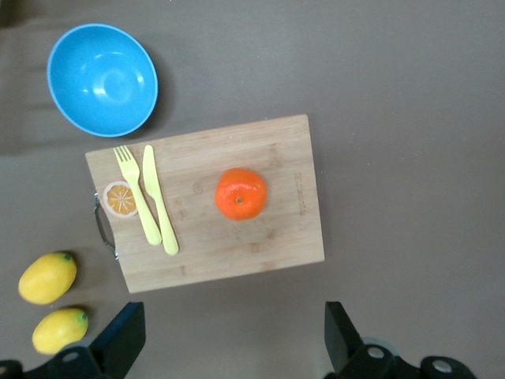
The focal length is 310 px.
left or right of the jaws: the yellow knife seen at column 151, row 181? Left
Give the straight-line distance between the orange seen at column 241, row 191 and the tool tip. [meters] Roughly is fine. 0.25 m
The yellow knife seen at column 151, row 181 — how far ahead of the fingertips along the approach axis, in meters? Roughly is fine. 0.30 m
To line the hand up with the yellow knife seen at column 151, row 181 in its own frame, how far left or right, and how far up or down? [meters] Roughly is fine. 0.14 m left, 0.05 m up
